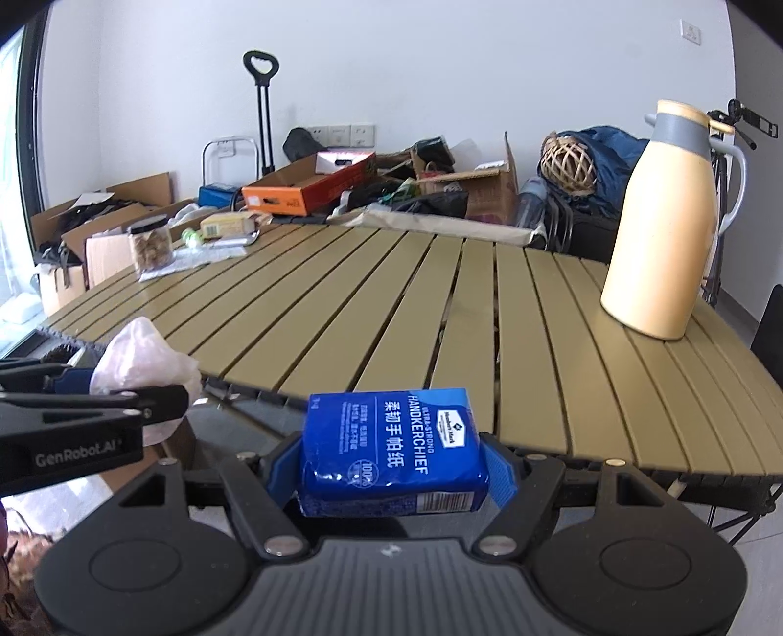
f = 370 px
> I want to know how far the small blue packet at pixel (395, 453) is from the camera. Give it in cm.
12.2 cm.
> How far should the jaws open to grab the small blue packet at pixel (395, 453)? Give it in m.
0.062 m.
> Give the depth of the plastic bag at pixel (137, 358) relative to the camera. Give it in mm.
148 mm.
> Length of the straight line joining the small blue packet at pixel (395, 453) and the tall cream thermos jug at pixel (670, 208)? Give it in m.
0.435 m.
